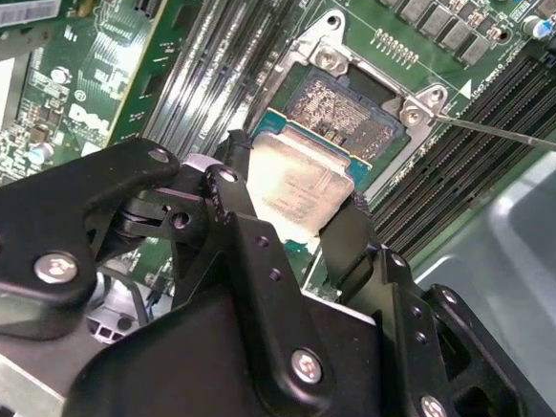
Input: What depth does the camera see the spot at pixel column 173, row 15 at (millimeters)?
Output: 133 mm.
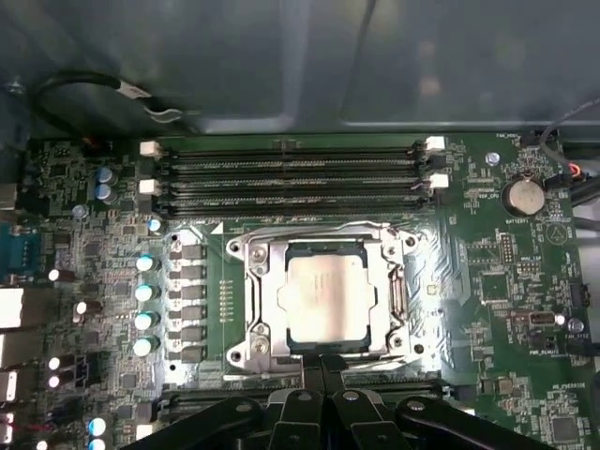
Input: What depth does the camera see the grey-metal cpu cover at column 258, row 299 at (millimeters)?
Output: 189 mm.
